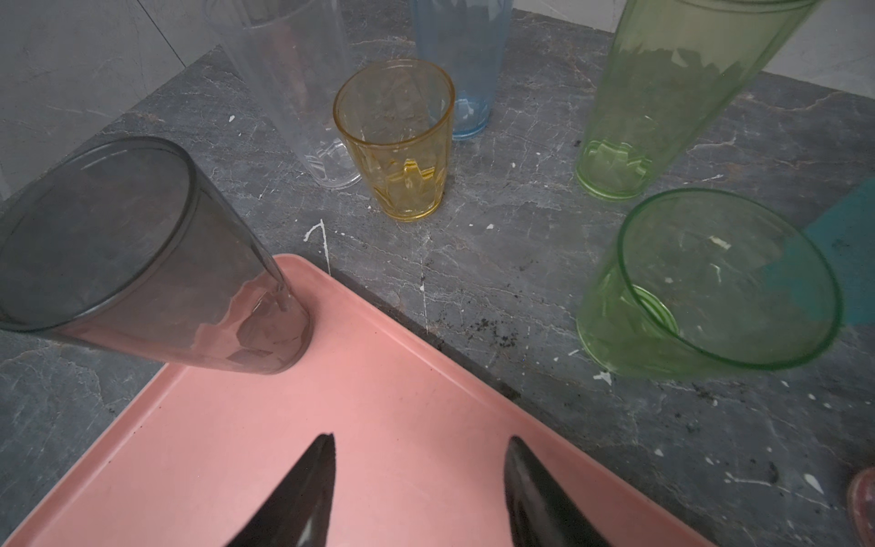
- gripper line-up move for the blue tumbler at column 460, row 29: 0.034 meters right, then 0.135 meters up
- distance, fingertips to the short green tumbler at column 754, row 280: 0.187 meters
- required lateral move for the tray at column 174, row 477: left
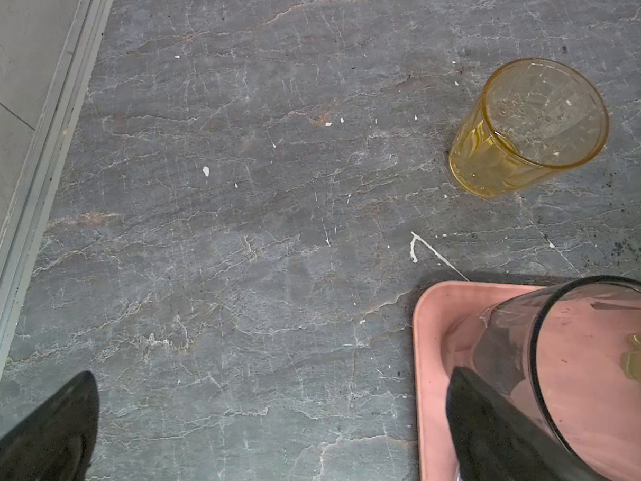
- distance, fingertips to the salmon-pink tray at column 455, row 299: 0.253 meters
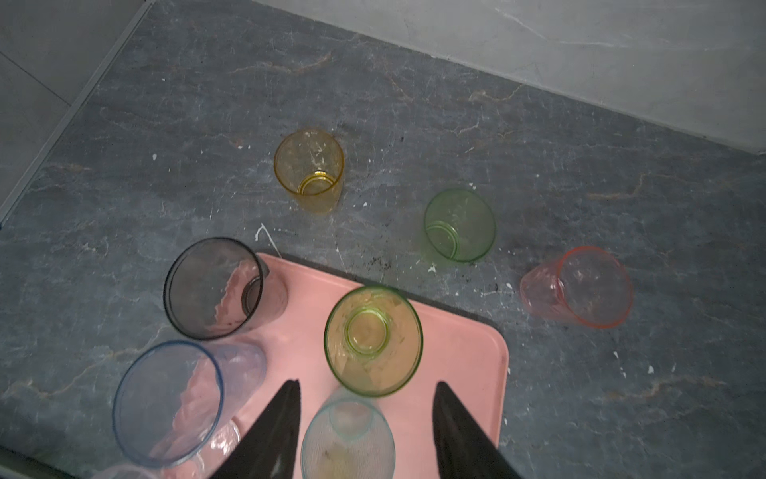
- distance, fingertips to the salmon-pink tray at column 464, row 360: 0.306 meters
